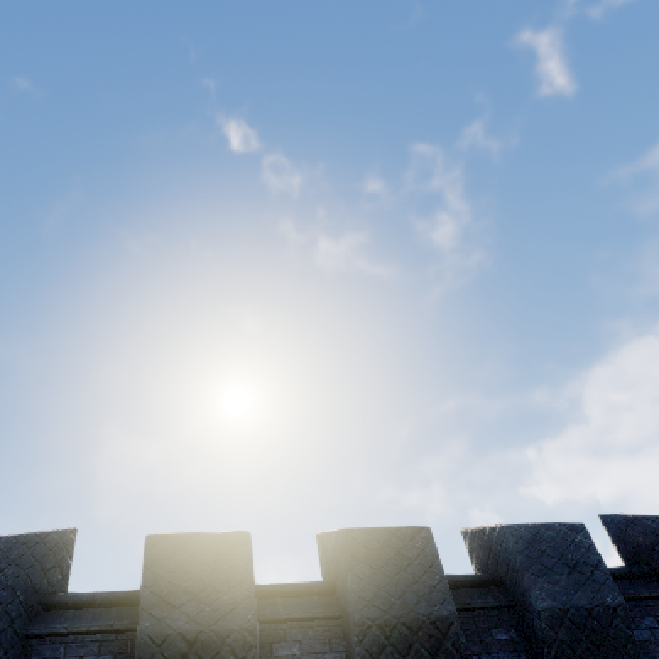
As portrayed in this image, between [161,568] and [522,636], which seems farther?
[522,636]

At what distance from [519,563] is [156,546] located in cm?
496

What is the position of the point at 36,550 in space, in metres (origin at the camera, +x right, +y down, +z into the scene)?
(-3.81, 2.93, 6.57)

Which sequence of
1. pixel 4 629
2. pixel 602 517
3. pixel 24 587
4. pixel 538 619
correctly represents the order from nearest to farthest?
pixel 4 629, pixel 24 587, pixel 538 619, pixel 602 517

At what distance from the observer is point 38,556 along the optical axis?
6543 millimetres

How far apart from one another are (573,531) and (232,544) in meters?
5.05

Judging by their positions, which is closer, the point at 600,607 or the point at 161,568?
the point at 161,568

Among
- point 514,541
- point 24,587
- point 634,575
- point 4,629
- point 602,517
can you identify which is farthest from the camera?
point 602,517

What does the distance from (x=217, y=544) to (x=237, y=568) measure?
0.40 m

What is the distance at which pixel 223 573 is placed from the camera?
6539 millimetres

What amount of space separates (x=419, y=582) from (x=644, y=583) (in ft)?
12.6

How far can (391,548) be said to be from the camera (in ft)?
24.0

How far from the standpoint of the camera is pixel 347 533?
24.1 feet

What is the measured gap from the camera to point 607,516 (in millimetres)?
9480

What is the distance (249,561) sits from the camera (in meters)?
6.72

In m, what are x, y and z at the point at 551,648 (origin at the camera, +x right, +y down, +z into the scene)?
(2.80, 4.17, 7.05)

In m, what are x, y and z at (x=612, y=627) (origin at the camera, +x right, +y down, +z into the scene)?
(3.70, 4.06, 7.39)

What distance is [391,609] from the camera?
22.1ft

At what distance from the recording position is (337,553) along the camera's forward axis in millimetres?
7321

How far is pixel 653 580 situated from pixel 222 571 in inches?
261

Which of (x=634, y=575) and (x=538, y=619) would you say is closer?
(x=538, y=619)

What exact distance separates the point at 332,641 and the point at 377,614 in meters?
0.73

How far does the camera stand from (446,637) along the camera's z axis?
22.1ft
